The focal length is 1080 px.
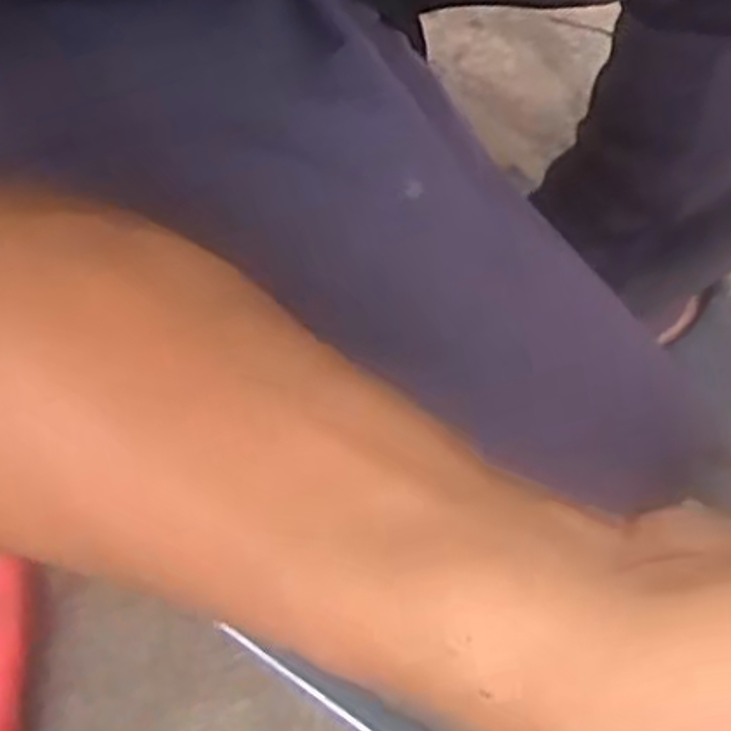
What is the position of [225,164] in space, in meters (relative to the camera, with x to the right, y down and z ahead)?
(-0.045, -0.065, 0.354)

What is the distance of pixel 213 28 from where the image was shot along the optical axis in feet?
1.228

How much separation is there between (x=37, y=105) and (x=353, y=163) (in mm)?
102

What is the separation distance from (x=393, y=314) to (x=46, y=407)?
0.444 feet

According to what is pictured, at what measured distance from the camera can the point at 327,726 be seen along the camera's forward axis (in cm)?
56.7

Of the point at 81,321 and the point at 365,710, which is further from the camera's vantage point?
the point at 365,710

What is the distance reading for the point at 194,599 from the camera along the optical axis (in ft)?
0.702

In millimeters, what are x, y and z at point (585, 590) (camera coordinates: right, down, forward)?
(35, 36, 173)

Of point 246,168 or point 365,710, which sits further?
point 365,710

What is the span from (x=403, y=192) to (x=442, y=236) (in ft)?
0.067

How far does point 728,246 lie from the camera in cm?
50.7

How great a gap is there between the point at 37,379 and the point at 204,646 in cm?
37.7

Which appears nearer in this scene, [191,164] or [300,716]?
[191,164]

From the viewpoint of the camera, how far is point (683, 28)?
16.54 inches

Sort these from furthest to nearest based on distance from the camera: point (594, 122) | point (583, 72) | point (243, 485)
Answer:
point (583, 72) > point (594, 122) > point (243, 485)

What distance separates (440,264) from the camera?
35.5 cm

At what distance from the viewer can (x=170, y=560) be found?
0.710 ft

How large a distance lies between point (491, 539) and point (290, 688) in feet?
1.367

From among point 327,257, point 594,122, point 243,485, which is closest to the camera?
point 243,485

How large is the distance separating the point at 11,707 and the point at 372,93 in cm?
35.1

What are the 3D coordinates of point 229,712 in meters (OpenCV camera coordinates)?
(-0.071, 0.180, 0.559)

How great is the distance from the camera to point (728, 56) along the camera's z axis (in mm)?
408

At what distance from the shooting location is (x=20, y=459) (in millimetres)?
234
